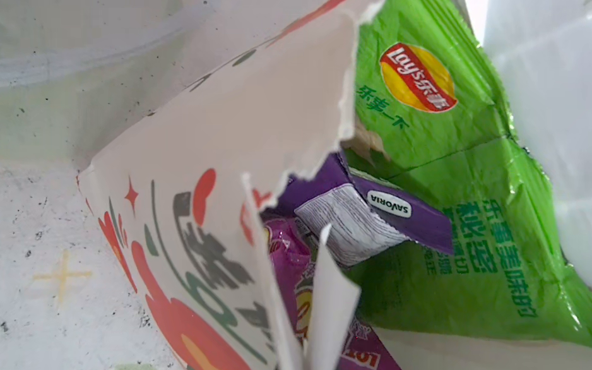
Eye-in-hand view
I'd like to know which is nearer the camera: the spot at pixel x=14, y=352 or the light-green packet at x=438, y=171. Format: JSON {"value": "light-green packet at x=438, y=171"}
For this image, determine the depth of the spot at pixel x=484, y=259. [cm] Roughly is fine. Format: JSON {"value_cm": 21}
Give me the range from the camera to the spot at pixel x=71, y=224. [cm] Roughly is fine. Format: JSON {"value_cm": 30}
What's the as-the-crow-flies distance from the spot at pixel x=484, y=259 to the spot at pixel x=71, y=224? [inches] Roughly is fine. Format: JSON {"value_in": 10}
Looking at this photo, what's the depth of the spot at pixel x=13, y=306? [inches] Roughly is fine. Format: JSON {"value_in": 11}
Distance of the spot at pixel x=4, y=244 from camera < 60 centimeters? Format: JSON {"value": true}
